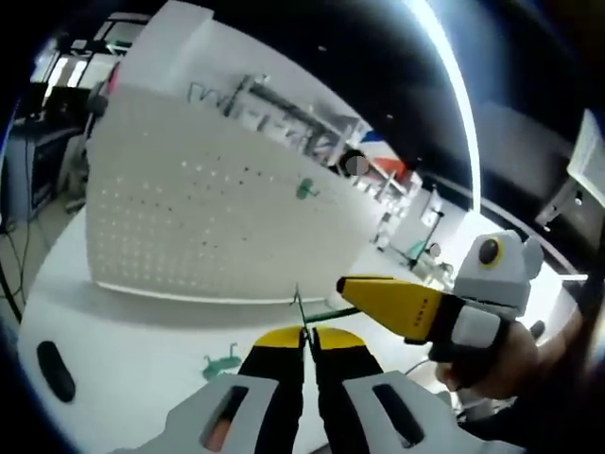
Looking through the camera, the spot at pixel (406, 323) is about 7.7 centimetres away.
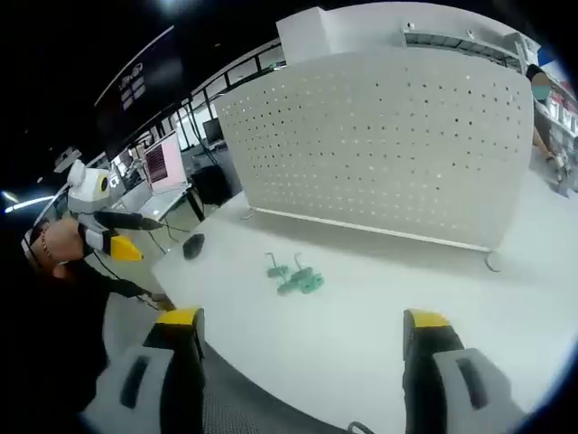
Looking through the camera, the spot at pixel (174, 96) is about 42.8 centimetres away.
